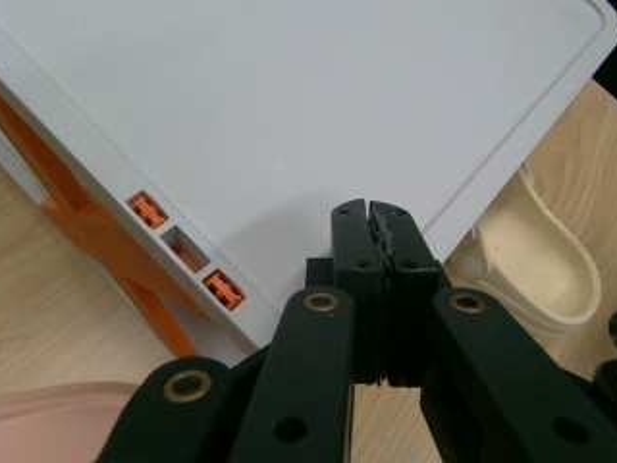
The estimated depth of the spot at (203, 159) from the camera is 114 mm.
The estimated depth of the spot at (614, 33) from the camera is 190 mm.
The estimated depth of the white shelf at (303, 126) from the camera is 126 mm.
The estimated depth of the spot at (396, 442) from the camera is 257 mm.
